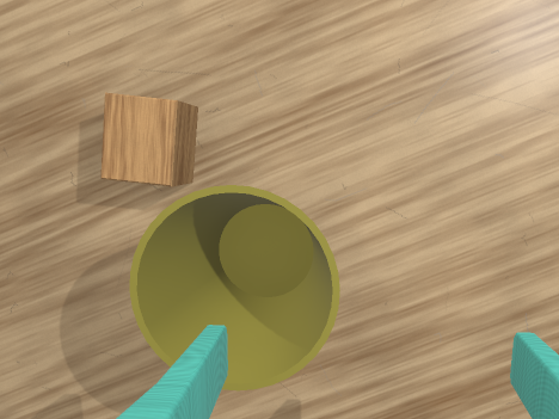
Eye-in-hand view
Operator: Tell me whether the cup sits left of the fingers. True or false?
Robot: true
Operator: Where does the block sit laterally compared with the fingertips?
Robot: 10.3 cm left or so.
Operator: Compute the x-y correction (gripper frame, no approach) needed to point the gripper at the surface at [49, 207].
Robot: Needs 17.6 cm left and 2.3 cm up to point at the surface at [49, 207].
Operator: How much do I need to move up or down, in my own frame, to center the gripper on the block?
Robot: Offset is 6.2 cm up.
